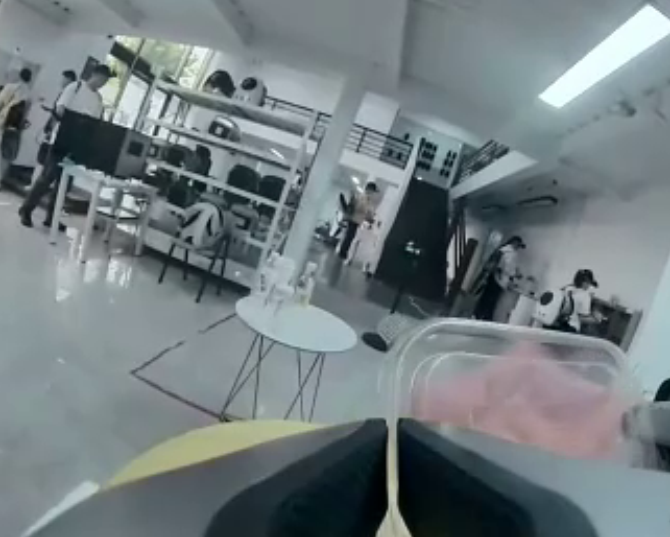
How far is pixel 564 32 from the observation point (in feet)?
4.743

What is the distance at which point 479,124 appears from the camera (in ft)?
9.867

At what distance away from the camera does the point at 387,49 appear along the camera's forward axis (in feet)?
8.550

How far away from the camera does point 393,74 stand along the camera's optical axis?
2879mm

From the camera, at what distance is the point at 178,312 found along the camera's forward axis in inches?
90.68

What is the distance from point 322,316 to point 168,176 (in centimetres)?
284.5

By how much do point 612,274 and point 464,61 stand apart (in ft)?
9.008

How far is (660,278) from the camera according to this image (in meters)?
2.026

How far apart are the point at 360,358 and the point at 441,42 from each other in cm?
283.2

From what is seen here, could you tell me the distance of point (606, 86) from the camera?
1662 millimetres

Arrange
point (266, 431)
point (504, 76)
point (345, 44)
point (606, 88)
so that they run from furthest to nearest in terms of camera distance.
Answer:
point (345, 44) → point (504, 76) → point (606, 88) → point (266, 431)

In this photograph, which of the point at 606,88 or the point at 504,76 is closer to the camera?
the point at 606,88

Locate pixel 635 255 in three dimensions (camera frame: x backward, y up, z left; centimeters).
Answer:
(-239.5, 11.6, -308.9)

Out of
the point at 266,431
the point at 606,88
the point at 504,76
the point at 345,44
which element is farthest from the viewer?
the point at 345,44

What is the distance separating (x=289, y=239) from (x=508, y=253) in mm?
2994

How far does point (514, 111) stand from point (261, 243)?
2904 millimetres

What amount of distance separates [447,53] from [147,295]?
10.615 feet

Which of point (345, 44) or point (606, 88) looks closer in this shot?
point (606, 88)

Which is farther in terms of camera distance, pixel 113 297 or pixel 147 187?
pixel 147 187

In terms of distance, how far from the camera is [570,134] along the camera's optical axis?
248.9 cm

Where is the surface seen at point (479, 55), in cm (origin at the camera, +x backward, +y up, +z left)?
(-216.3, 181.5, -116.3)

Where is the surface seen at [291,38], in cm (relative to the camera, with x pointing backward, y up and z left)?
(-312.1, 259.0, 56.8)

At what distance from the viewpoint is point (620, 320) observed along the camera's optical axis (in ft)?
7.626
